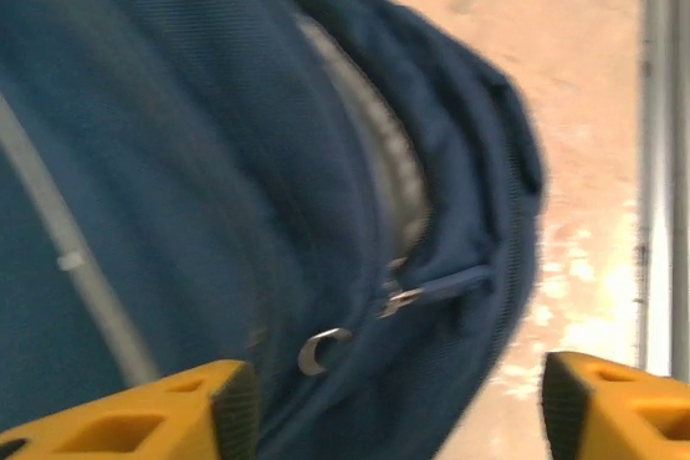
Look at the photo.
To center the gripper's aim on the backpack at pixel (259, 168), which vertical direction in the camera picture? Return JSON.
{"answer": "up"}
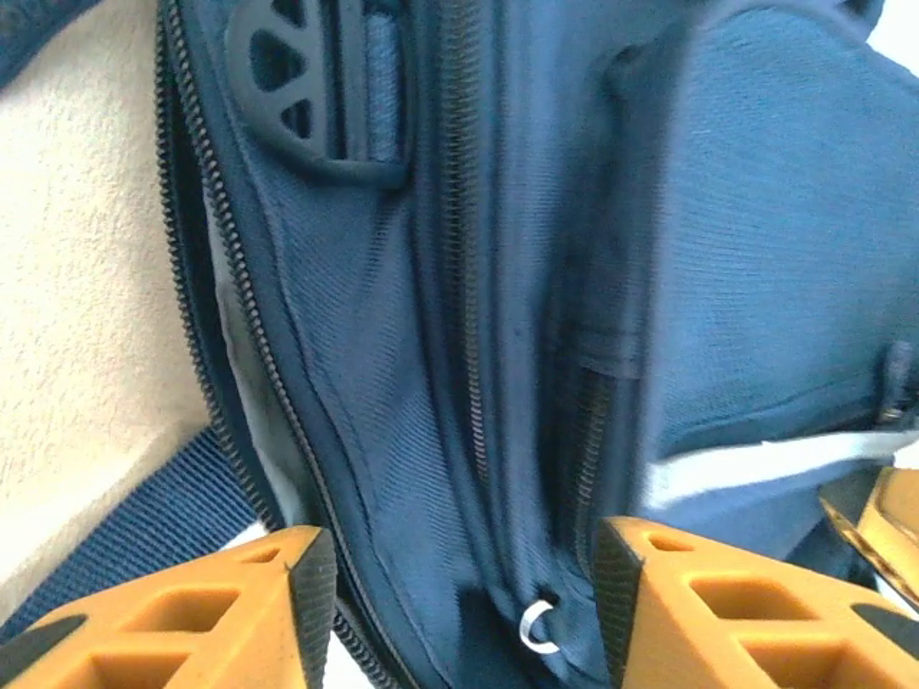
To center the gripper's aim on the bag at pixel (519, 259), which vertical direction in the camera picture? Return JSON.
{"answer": "up"}
